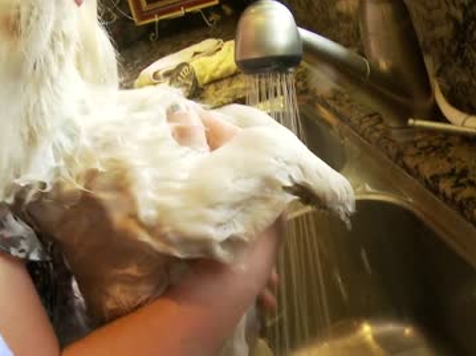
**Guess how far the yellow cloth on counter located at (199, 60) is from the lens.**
194 centimeters

